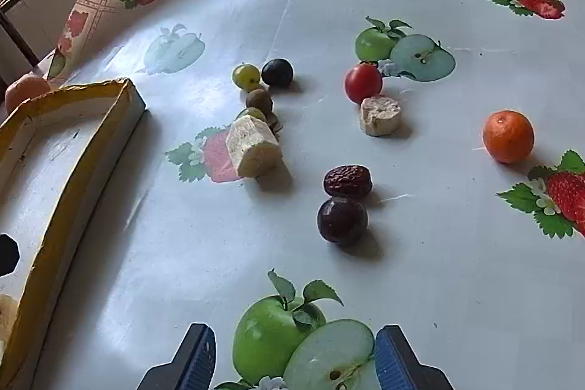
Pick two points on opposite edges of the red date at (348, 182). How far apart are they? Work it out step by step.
Actual size ≈ 3.0 cm
Edge pixels: (323, 182), (372, 182)
Apparent size = 372 - 323 = 49 px
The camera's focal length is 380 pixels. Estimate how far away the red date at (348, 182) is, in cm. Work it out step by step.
Depth = focal length × actual size / apparent size = 380 × 3.0 / 49 = 23.3 cm
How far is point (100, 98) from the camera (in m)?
0.34
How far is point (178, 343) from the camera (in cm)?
20.7
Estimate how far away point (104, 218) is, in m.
0.28
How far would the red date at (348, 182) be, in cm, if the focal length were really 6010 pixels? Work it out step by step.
Depth = focal length × actual size / apparent size = 6010 × 3.0 / 49 = 368.0 cm
